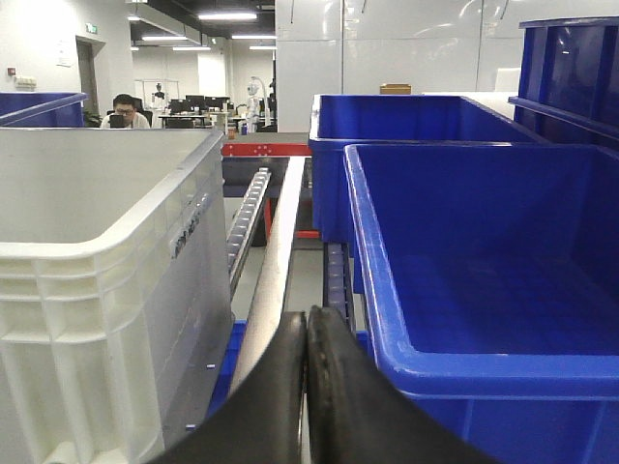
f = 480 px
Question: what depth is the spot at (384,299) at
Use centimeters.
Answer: I'd say 28.5 centimeters.

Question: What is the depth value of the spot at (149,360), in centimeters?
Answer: Roughly 30.0 centimeters from the viewpoint.

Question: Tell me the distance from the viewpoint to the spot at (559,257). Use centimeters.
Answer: Somewhere near 70.3 centimeters.

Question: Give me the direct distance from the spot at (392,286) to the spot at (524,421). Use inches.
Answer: ~3.9 inches

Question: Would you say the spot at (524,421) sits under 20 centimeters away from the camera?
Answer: No

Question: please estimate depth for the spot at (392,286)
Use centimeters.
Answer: About 30.2 centimeters from the camera.

